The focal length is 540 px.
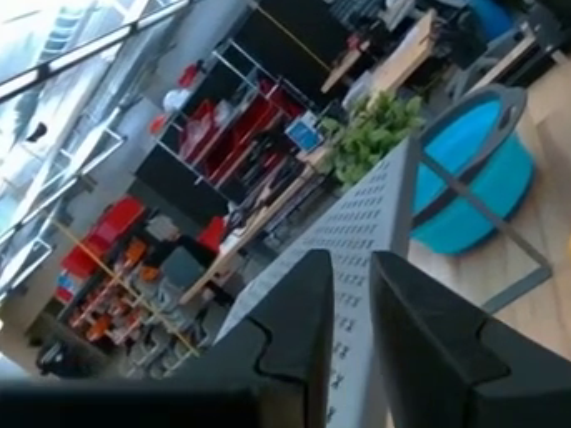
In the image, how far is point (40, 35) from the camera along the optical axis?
4.14 m

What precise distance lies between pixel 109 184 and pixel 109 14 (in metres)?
1.59

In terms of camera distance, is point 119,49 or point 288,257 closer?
point 288,257

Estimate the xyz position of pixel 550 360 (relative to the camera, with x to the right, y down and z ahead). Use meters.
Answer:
(0.031, 0.017, 0.063)

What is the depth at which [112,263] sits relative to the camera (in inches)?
116.87

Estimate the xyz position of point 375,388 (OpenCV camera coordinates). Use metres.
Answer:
(0.034, 0.065, 0.204)

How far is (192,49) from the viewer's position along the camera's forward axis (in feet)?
15.91

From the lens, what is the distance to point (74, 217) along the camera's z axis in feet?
17.16

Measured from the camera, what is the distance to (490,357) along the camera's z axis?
0.06 metres

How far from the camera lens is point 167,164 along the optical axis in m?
5.15

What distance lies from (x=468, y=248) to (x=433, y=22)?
180.6 cm

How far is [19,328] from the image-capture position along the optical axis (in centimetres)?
507.3

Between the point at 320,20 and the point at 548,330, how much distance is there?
440.1 cm

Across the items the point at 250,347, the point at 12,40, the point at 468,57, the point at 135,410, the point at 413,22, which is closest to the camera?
the point at 135,410

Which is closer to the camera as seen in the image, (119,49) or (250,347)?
(250,347)

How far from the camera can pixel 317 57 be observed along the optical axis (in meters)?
4.58

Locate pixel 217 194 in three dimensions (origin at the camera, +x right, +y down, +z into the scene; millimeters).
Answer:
(-638, -194, 5106)

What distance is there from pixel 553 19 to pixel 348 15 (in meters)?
3.60

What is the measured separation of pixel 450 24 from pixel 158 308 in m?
2.04

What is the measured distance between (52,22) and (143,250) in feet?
7.59

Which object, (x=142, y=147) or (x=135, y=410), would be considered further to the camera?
(x=142, y=147)

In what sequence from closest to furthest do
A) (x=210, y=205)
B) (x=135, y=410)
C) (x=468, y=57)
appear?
(x=135, y=410) < (x=468, y=57) < (x=210, y=205)

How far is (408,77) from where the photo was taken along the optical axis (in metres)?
1.91
